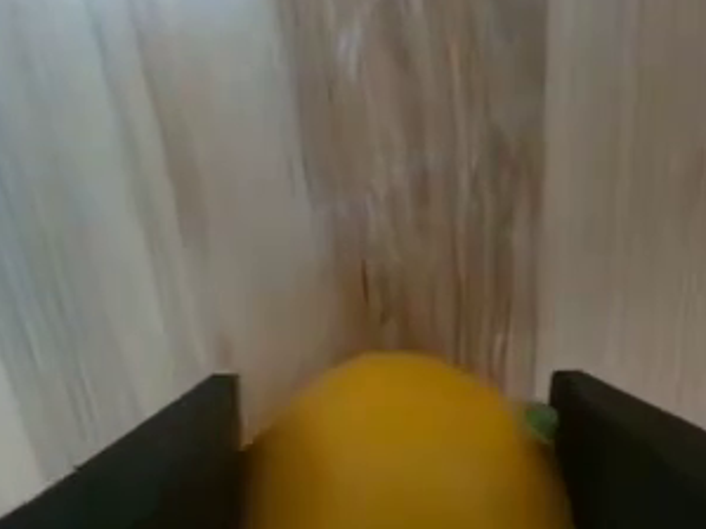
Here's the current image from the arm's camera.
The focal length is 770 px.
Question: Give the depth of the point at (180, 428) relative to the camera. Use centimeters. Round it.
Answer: about 8 centimeters

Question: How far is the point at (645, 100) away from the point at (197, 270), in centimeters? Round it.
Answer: about 7 centimeters

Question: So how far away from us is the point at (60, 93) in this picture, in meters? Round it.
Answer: about 0.11 meters

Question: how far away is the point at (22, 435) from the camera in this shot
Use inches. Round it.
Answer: about 5 inches

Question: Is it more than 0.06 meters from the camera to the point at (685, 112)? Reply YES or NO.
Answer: YES

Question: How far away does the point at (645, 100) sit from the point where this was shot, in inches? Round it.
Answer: about 4 inches

